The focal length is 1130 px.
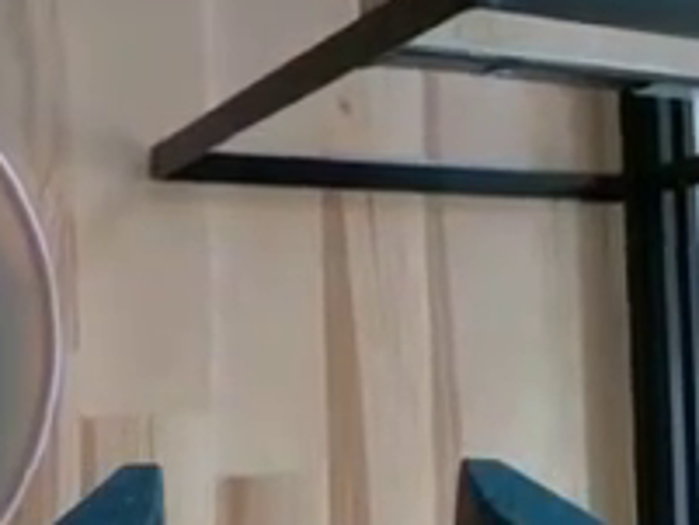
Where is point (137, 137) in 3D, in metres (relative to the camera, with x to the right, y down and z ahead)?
(-0.071, -0.041, 0.373)

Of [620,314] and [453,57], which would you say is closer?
[453,57]

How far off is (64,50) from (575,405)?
0.239 m

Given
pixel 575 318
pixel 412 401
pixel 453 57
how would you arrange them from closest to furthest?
pixel 453 57 → pixel 412 401 → pixel 575 318

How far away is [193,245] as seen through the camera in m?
0.380

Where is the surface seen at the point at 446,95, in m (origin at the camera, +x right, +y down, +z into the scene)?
(0.035, -0.063, 0.439)

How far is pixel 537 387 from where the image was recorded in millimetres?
448

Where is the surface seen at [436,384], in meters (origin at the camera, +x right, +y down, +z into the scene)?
(0.031, 0.045, 0.425)

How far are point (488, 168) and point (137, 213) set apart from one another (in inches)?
5.69

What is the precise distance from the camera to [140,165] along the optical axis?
1.225ft

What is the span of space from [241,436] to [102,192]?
0.095 m

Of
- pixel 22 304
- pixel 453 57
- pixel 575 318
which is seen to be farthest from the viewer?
pixel 575 318

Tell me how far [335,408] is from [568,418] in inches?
4.13

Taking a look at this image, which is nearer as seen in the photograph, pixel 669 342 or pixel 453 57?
pixel 453 57

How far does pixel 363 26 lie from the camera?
25.2 centimetres

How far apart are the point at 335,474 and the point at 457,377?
0.063 m

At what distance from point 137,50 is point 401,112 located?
0.104 metres

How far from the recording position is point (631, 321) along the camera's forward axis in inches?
18.67

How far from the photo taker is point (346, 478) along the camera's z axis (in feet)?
1.317

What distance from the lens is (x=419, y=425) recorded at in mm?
419

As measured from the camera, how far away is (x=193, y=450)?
373mm

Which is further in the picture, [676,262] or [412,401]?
[676,262]

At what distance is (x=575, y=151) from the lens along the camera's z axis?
0.468 metres
